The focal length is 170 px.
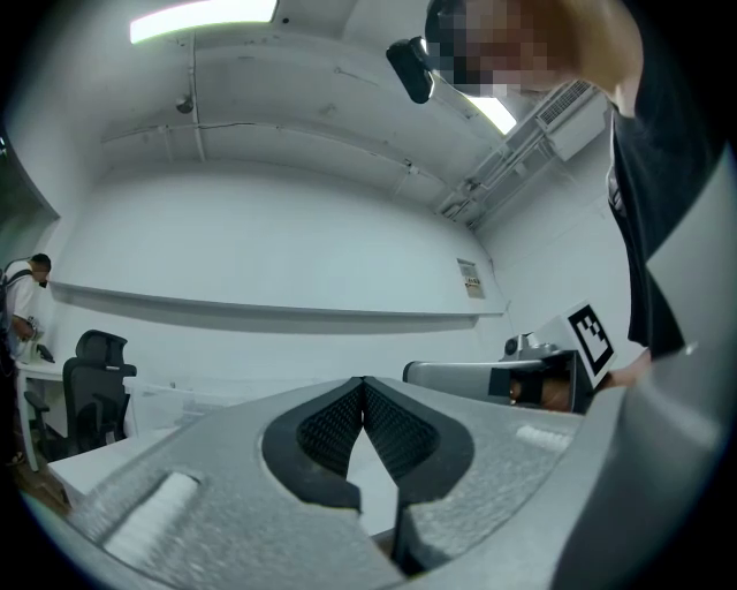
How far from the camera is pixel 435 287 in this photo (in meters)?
1.74

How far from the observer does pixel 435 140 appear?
1.60 metres

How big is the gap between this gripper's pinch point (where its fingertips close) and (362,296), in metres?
1.25

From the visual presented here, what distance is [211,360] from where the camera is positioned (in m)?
0.91

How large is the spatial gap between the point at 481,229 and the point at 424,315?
7.010ft

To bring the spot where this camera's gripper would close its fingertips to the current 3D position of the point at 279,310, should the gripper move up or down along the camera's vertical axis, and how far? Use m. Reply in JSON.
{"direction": "down", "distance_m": 0.071}

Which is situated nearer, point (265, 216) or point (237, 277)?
point (237, 277)

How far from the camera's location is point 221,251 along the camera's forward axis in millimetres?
1052

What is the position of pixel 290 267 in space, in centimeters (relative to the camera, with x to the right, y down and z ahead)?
(-55.0, -18.7, 122.2)

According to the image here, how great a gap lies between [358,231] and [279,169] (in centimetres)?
115.3

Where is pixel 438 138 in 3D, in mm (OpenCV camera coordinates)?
(864, -1838, 1583)

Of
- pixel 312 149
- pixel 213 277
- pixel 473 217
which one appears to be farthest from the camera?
pixel 473 217

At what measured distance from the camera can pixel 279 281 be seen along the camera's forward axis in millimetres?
1151

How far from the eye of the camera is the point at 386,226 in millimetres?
1802

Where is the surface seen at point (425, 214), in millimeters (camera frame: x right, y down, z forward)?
(832, -1087, 2231)

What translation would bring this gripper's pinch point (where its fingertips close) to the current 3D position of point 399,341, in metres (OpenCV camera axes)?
(0.290, 0.378, 1.395)

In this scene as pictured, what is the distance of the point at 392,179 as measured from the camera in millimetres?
1939

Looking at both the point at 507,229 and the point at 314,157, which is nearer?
the point at 314,157

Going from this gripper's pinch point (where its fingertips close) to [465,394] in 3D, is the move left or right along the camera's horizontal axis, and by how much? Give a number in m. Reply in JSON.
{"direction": "right", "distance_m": 0.059}

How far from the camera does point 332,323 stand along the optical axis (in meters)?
1.35

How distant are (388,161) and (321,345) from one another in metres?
2.05

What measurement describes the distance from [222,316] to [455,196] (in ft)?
9.73

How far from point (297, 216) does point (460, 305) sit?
73.99 inches

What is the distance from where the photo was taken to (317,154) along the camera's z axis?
1.58 meters

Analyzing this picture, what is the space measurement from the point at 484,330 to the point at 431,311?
1060mm

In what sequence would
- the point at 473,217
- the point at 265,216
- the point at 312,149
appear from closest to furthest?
the point at 265,216
the point at 312,149
the point at 473,217

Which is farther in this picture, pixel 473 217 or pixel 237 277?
pixel 473 217
